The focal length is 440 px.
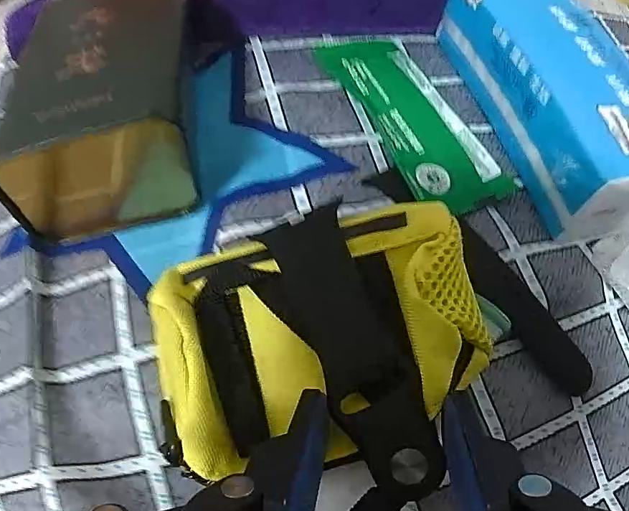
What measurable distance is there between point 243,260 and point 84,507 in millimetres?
104

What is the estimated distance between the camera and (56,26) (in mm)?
155

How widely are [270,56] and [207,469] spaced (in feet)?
0.680

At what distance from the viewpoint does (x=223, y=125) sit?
0.685 ft

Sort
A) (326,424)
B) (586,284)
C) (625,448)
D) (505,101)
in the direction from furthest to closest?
(505,101) > (586,284) > (625,448) > (326,424)

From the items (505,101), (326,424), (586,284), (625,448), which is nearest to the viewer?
(326,424)

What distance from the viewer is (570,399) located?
0.515 feet

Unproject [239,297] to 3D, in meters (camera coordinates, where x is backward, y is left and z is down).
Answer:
(-0.131, 0.022, 0.012)

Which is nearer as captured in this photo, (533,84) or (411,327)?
(411,327)

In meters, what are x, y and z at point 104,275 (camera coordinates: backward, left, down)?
(-0.172, 0.089, 0.007)

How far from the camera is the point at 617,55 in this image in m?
0.182

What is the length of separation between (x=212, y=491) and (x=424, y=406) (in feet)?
0.203

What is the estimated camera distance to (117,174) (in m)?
0.151

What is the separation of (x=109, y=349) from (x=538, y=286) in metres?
0.182

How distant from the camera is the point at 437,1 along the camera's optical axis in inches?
9.02

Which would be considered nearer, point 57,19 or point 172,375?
point 172,375

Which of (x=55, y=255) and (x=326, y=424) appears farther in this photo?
(x=55, y=255)

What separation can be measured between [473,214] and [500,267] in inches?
1.16

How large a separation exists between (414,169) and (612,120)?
96mm

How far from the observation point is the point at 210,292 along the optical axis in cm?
13.1

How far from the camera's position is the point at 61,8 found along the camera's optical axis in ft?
0.530

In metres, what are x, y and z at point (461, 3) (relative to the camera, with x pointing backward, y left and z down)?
(-0.213, -0.077, -0.147)

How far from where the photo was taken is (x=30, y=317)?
154 mm
